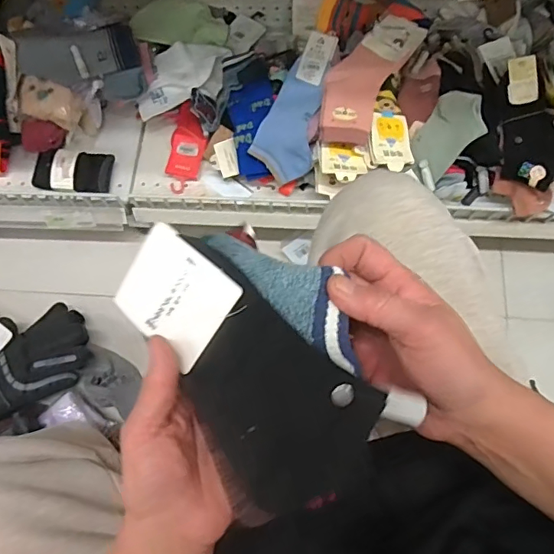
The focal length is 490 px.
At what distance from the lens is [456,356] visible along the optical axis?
26.0 centimetres

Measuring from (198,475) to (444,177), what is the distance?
23.33 inches

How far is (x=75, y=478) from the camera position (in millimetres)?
407

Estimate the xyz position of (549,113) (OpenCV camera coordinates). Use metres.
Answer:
(0.387, -0.233, 0.703)

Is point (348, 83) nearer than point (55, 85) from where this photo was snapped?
Yes

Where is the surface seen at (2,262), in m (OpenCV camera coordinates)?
(-0.537, -0.029, 0.967)

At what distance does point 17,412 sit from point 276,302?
616 mm

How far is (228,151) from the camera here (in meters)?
0.791

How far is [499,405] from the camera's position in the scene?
26.4 centimetres

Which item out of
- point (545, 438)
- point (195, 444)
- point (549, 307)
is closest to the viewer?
point (545, 438)

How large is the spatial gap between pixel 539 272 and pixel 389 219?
4.388 ft

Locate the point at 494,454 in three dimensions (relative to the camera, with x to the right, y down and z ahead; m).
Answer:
(0.124, 0.101, 0.280)

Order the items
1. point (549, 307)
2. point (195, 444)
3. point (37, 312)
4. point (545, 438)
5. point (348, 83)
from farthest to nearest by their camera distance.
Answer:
point (549, 307), point (37, 312), point (348, 83), point (195, 444), point (545, 438)

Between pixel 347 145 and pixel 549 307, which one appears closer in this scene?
pixel 347 145

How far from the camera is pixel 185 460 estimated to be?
286 mm

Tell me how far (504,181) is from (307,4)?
462 mm

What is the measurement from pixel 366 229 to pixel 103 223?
576 millimetres

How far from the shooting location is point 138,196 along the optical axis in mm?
818

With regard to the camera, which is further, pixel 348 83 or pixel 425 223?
pixel 348 83

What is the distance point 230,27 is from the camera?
91.0 cm

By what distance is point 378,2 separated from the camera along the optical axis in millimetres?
850

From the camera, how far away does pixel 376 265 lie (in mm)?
298

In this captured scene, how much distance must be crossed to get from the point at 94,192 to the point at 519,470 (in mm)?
736
